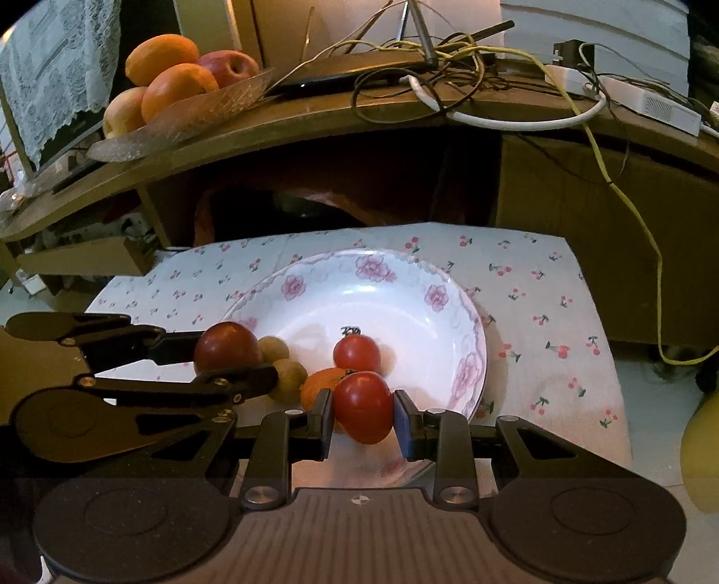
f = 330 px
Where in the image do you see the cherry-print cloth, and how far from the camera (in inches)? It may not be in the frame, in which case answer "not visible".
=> 539,306, 8.7 in
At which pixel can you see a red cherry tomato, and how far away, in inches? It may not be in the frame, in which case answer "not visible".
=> 363,404, 5.0 in
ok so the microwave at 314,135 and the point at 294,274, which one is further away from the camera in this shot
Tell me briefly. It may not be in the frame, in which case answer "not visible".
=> not visible
